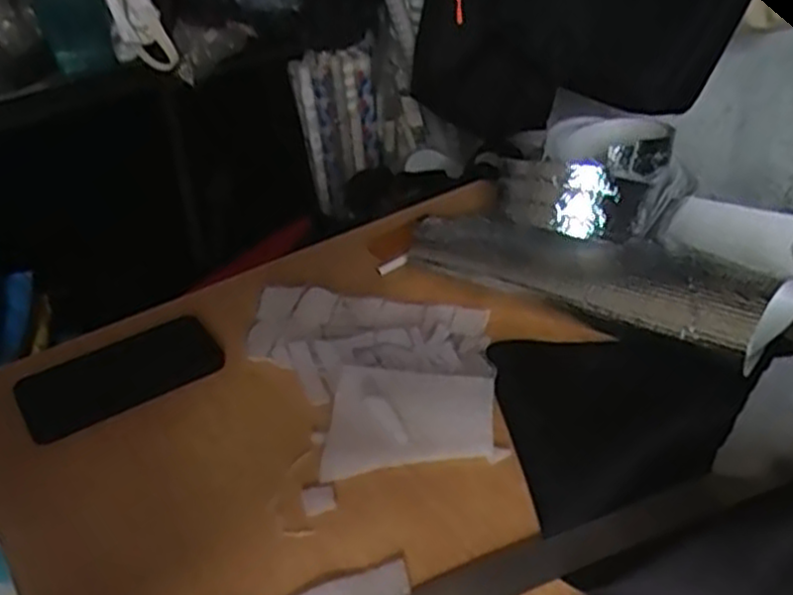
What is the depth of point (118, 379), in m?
0.610
